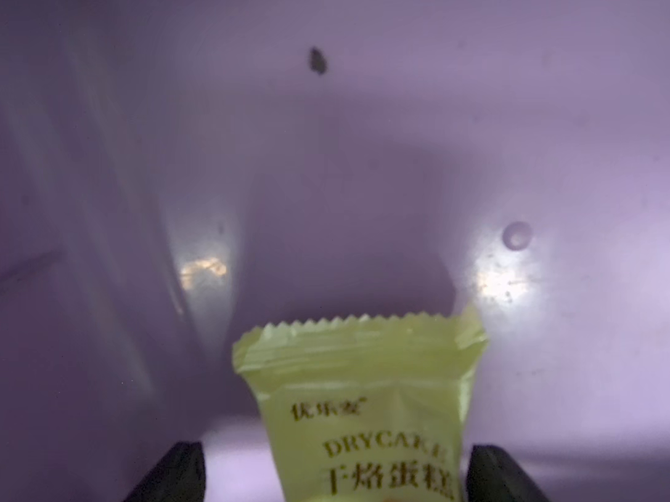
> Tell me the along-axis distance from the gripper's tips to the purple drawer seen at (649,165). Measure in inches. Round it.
1 in
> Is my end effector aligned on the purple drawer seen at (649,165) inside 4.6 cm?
no
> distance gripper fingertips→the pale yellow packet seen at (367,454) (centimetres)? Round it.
1 cm
